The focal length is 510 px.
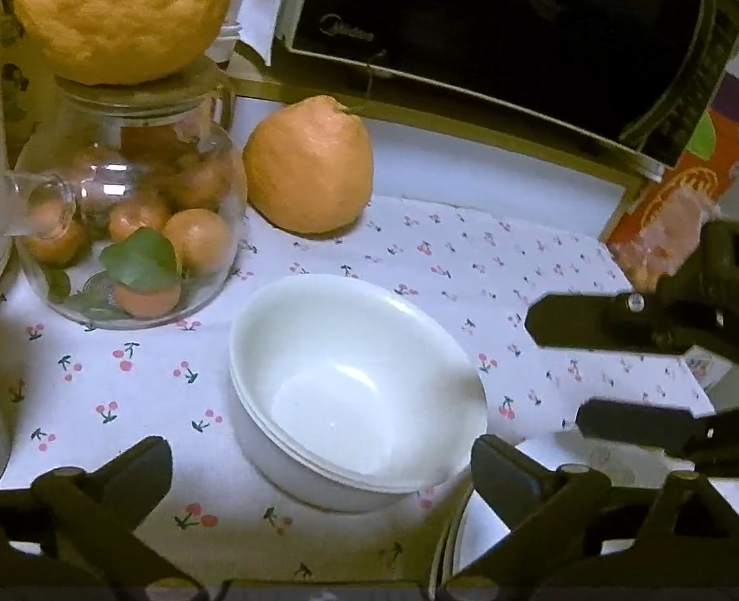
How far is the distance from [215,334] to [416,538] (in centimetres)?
14.5

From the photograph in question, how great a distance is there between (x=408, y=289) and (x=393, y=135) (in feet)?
0.52

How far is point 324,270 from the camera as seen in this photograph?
1.087 ft

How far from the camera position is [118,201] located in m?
0.23

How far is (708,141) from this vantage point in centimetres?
50.8

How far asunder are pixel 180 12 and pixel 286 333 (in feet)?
0.48

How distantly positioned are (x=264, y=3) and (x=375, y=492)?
342 millimetres

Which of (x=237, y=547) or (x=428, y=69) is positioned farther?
(x=428, y=69)

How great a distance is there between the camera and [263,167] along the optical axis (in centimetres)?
33.0

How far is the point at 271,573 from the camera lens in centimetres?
17.7

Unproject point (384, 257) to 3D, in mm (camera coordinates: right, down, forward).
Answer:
(11, -31, 372)

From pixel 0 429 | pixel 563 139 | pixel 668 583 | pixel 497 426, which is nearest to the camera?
pixel 668 583

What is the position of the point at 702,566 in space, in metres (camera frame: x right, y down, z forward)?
(0.051, 0.038, 0.055)

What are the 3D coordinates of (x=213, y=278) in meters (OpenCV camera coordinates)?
(-0.085, -0.012, 0.271)

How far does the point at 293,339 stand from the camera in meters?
0.24

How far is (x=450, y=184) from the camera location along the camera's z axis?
483mm

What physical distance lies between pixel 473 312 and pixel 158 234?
222 mm

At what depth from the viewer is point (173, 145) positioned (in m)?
0.23

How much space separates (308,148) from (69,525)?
282 mm

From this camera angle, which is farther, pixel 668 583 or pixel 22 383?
pixel 22 383

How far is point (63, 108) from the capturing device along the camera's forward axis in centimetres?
19.1

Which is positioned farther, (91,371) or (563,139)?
(563,139)

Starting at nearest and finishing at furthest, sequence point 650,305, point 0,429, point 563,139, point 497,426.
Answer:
point 650,305 < point 0,429 < point 497,426 < point 563,139
